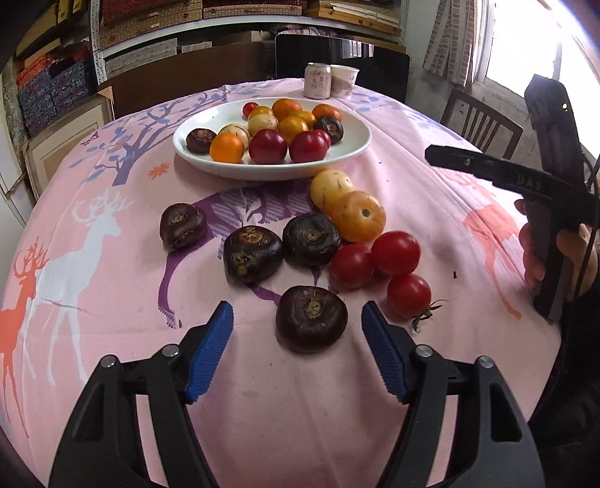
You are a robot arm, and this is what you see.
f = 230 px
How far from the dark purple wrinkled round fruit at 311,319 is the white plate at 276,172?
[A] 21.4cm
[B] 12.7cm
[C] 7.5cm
[B]
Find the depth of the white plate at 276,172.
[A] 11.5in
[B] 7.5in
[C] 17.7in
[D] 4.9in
[B]
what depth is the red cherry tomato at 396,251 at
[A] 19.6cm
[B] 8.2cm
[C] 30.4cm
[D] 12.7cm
[D]
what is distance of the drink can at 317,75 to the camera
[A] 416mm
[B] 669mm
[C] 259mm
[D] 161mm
[A]
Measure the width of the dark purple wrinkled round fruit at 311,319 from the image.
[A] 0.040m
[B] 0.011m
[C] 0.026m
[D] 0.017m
[A]
